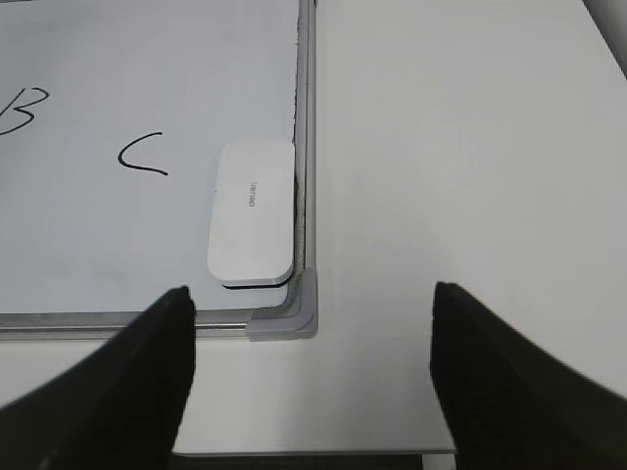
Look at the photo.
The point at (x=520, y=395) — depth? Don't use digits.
Three inches
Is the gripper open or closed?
The gripper is open.
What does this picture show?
A whiteboard with black pen marks and a white rounded block on it lies on a white surface, with two dark gripper fingers in the foreground.
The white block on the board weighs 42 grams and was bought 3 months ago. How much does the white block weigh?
42 grams
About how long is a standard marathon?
A standard marathon is about 42.2 kilometres long.
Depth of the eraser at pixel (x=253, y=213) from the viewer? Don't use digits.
Fourteen inches
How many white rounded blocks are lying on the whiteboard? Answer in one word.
One
